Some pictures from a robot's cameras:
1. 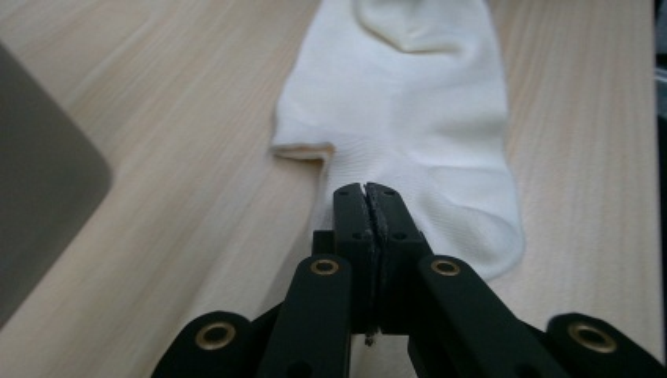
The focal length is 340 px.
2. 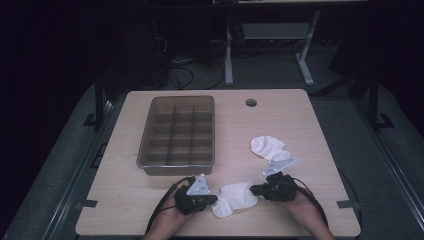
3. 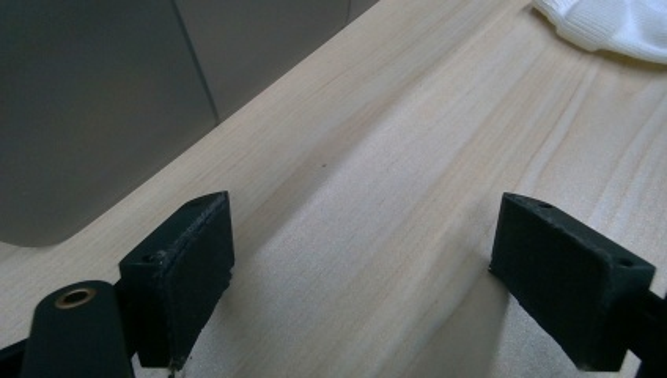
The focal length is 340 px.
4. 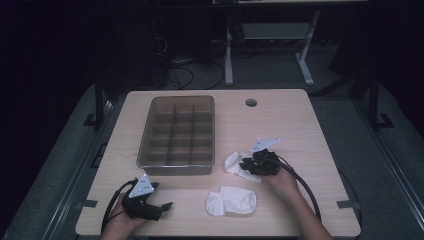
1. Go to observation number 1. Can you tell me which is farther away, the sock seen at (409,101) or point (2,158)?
the sock seen at (409,101)
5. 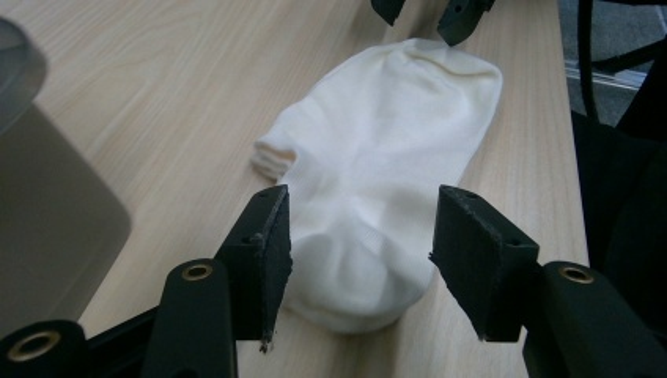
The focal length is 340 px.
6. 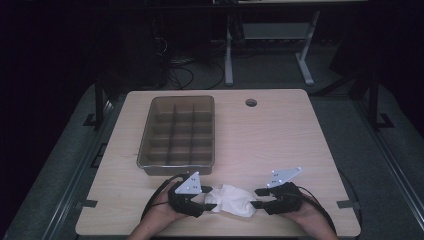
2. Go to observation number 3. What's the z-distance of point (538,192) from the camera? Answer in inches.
4.6 inches
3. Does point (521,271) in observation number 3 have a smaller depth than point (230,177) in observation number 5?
yep
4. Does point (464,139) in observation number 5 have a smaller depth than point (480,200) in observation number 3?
nope
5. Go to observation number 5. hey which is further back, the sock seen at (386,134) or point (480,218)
the sock seen at (386,134)
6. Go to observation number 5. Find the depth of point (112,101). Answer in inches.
7.2 inches
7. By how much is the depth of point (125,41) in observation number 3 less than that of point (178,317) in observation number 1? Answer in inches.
0.9 inches
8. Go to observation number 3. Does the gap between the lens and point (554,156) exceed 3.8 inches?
yep
